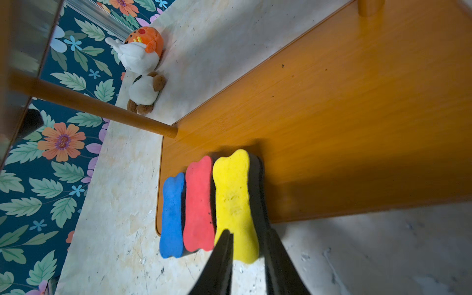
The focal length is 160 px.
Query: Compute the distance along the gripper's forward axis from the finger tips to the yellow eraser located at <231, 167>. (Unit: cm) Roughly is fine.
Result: 4 cm
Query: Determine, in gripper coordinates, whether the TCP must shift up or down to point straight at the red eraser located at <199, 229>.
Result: Down
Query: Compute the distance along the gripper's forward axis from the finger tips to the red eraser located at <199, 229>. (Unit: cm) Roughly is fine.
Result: 3 cm
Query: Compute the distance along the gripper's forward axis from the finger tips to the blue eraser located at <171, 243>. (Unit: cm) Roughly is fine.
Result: 3 cm
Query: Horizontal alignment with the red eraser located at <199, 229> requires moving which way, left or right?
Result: Left
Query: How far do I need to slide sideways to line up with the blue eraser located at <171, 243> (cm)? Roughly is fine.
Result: Left by 7 cm
